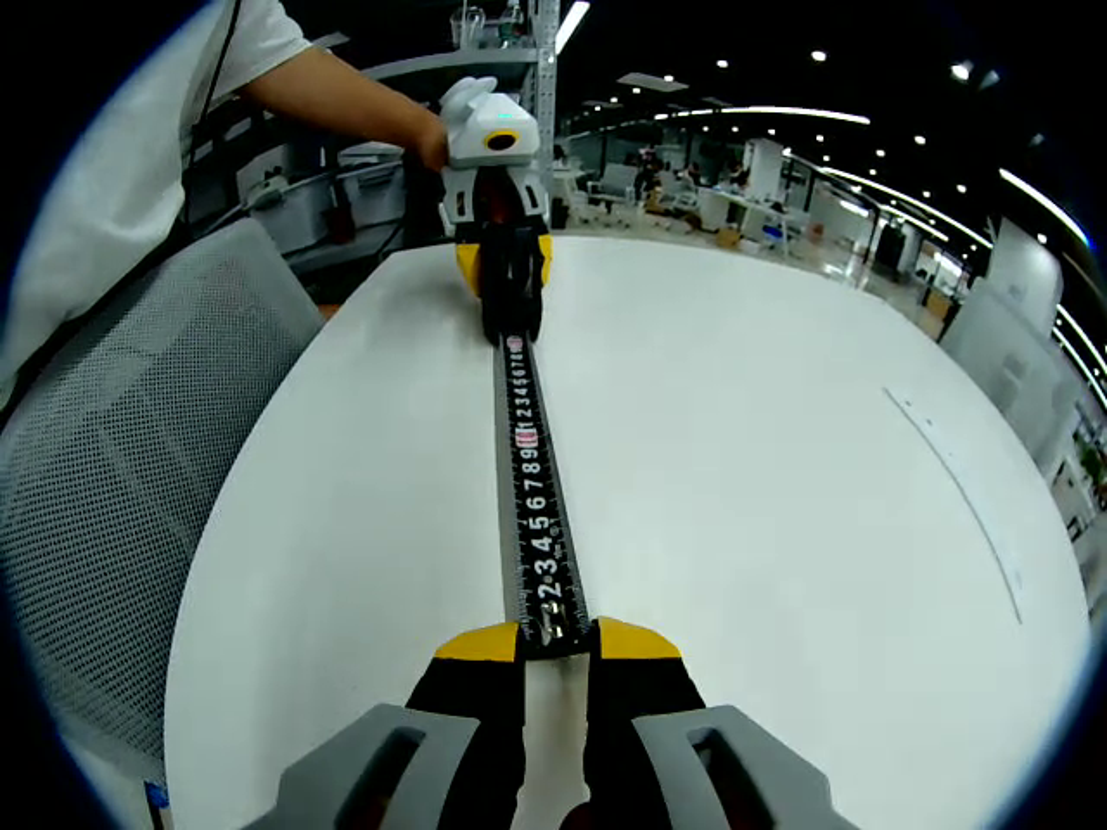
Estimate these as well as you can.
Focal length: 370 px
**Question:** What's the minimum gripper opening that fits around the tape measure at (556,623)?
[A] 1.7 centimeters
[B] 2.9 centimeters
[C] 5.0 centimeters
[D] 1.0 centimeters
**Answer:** B

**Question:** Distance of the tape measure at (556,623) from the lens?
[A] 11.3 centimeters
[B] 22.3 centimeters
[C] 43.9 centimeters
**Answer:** A

